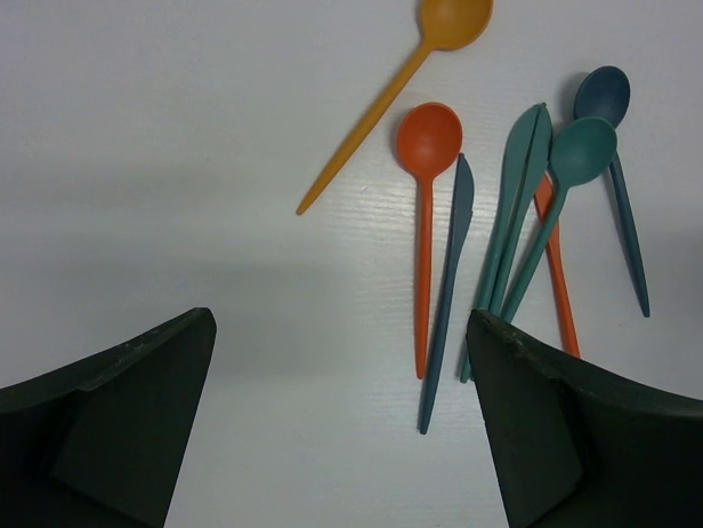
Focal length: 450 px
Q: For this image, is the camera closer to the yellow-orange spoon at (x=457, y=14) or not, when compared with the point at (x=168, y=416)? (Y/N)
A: N
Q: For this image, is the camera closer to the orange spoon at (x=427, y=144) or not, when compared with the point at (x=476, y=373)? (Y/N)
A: N
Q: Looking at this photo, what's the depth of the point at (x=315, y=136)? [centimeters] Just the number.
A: 27.2
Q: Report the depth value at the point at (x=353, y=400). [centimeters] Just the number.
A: 29.5
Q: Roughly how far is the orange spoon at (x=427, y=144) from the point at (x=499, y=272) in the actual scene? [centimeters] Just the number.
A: 9.7
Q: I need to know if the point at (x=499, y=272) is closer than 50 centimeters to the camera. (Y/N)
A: Y
